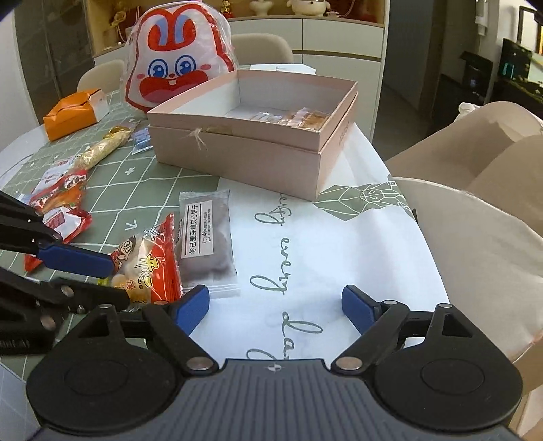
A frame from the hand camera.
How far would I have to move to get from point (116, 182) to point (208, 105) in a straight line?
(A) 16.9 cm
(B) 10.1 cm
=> A
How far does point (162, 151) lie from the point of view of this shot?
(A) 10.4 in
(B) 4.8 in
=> A
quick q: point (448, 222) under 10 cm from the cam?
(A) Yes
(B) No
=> B
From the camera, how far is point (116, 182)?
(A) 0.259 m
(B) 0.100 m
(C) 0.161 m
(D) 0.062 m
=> A
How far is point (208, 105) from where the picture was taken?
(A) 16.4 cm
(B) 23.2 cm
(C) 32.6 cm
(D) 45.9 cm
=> C
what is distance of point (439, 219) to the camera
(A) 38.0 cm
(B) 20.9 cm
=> B
